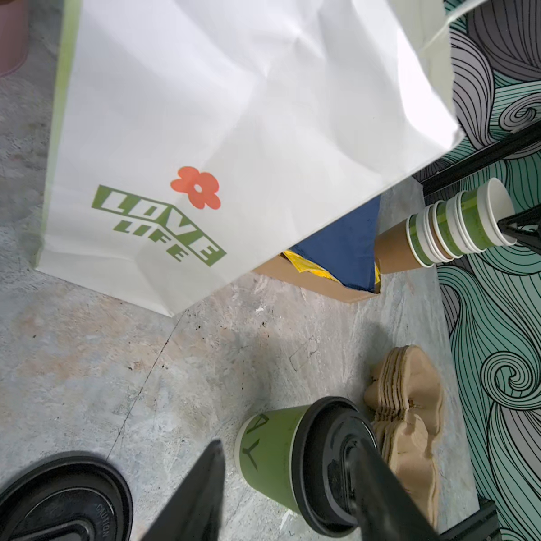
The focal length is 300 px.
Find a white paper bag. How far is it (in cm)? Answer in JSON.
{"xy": [240, 117], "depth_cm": 11.4}
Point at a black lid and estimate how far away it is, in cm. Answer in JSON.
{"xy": [69, 500], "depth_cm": 19.4}
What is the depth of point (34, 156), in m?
0.248
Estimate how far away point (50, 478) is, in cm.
19.6
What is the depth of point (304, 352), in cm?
39.0
